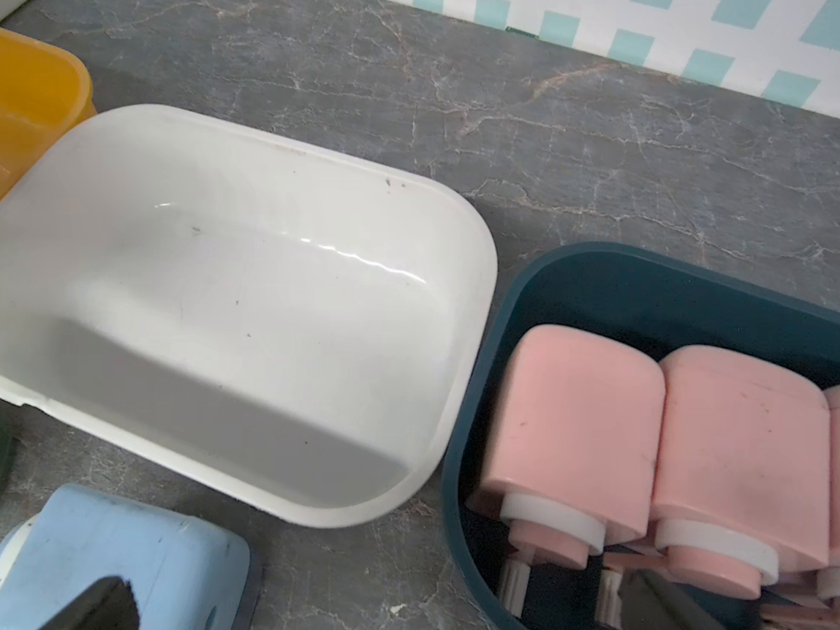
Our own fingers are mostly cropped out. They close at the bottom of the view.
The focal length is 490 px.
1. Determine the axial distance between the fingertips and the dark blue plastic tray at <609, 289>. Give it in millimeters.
Still 163 millimeters.
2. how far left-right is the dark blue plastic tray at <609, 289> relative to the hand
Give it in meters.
It comes to 0.115 meters right.
